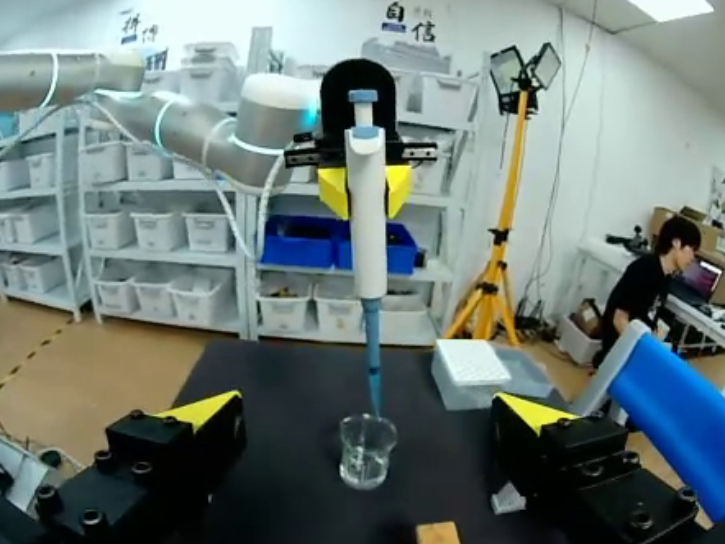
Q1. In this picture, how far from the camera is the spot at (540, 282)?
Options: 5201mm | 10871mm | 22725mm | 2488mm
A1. 2488mm

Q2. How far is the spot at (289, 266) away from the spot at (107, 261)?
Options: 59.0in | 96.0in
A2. 59.0in

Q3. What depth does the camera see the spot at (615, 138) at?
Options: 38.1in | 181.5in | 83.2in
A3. 83.2in

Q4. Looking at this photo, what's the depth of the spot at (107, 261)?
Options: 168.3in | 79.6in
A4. 79.6in

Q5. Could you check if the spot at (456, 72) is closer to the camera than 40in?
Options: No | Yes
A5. No

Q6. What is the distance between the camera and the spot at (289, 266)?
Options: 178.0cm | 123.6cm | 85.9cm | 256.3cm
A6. 178.0cm

